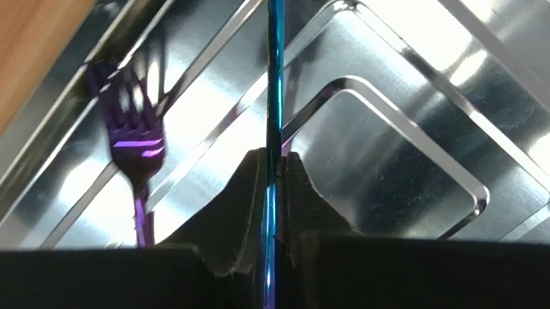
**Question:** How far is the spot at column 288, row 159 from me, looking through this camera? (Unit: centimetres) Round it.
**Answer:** Looks like 14 cm.

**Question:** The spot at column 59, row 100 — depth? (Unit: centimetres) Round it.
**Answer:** The camera is 19 cm from the spot at column 59, row 100.

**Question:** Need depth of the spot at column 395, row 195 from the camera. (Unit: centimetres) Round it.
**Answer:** Looks like 21 cm.

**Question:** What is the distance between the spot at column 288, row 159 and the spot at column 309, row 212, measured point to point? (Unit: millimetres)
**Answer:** I'd say 43 mm.

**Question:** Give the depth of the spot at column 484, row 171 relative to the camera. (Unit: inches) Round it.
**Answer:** 8 in.

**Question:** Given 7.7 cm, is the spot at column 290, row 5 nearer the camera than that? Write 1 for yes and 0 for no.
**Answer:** 0

